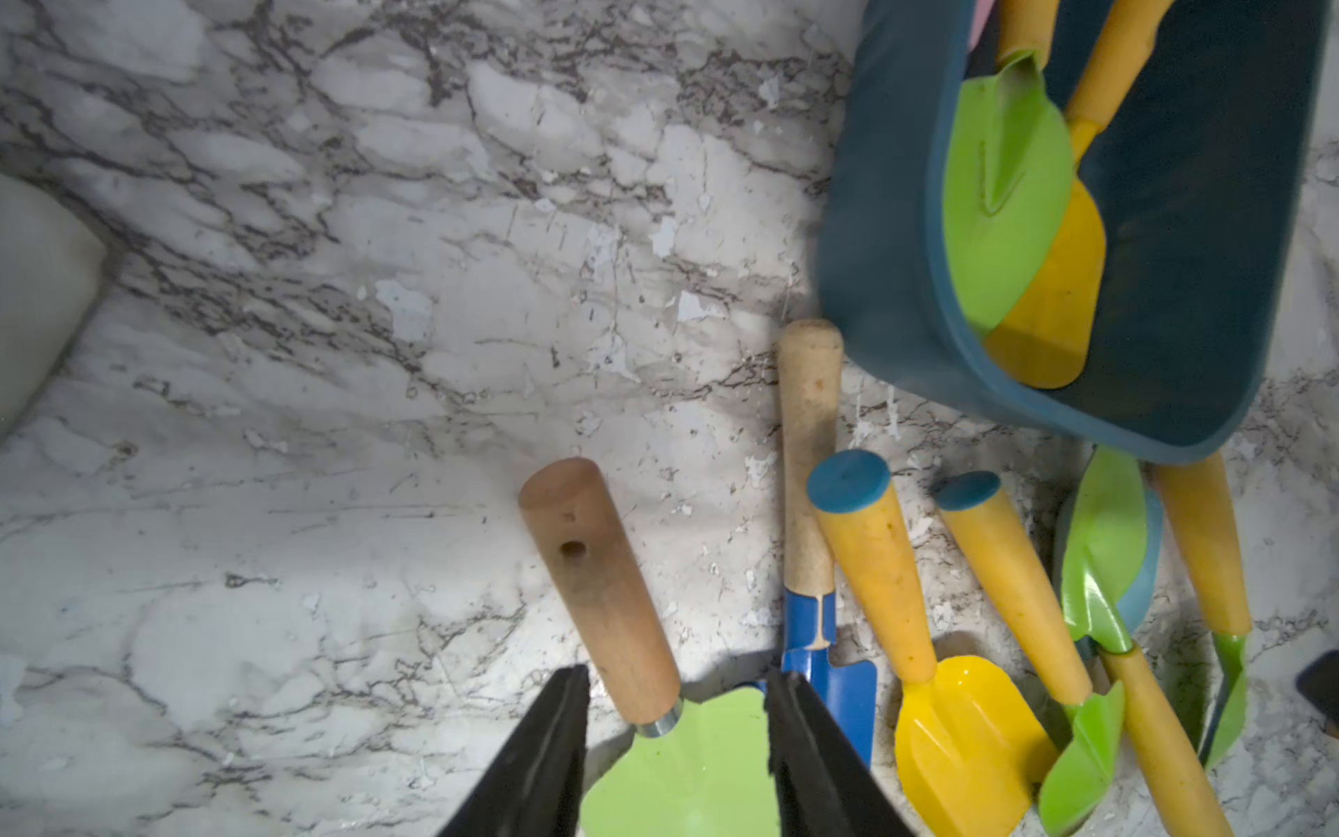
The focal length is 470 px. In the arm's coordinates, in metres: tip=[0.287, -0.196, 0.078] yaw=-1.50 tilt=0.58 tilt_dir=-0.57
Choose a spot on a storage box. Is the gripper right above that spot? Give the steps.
Storage box: at (890, 304)
Spot straight below the gripper: (626, 618)
Gap right in the image ≈ 0.074 m
Gap up in the image ≈ 0.083 m
Image right, in the arm's axes = (cos(yaw), sin(yaw)) = (cos(-1.50), sin(-1.50)) = (0.071, -0.997)
Image up, in the arm's axes = (-sin(yaw), cos(yaw)) = (0.997, 0.071)
Move = gap right × image right + gap up × image up = 0.074 × (0.071, -0.997) + 0.083 × (0.997, 0.071) = (0.088, -0.068) m
New position = tip + move = (0.287, -0.196) + (0.088, -0.068) = (0.375, -0.264) m
Length of the move = √(0.088² + (-0.068)²) = 0.111 m
Lined up (within 0.02 m)? 0.111 ≥ 0.02, so no
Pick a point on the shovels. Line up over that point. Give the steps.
Shovels: at (1008, 194)
Spot straight below the gripper: (626, 618)
Gap right in the image ≈ 0.141 m
Gap up in the image ≈ 0.128 m
Image right, in the arm's axes = (cos(yaw), sin(yaw)) = (cos(-1.50), sin(-1.50)) = (0.071, -0.997)
Image up, in the arm's axes = (-sin(yaw), cos(yaw)) = (0.997, 0.071)
Move = gap right × image right + gap up × image up = 0.141 × (0.071, -0.997) + 0.128 × (0.997, 0.071) = (0.138, -0.131) m
New position = tip + move = (0.287, -0.196) + (0.138, -0.131) = (0.425, -0.327) m
Length of the move = √(0.138² + (-0.131)²) = 0.190 m
Lined up before moving (within 0.02 m)? 0.190 ≥ 0.02, so no
